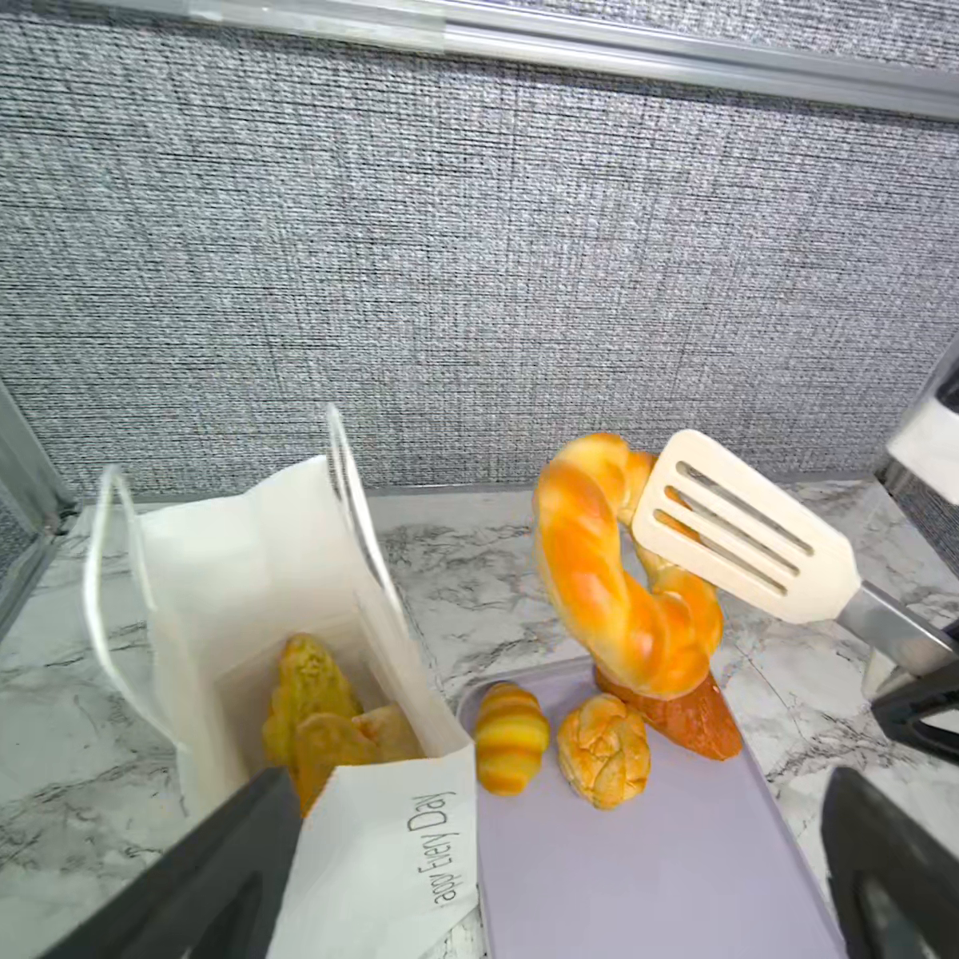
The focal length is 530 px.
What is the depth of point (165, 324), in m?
0.566
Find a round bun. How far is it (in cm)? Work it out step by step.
Location: (600, 749)
Edges: (564, 774), (647, 728)
Size in pixels = √((647 - 564)² + (774 - 728)²) = 95 px
Actual size ≈ 8.2 cm
Distance from the camera = focal length × actual size / size in pixels = 530 × 8.2 / 95 = 45.7 cm
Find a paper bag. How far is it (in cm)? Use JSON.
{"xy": [252, 565], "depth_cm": 36.1}
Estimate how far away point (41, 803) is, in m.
0.428
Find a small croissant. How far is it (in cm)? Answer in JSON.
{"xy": [512, 741], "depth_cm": 45.9}
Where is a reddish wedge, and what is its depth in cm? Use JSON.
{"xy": [692, 717], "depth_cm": 49.7}
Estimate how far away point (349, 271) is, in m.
0.567
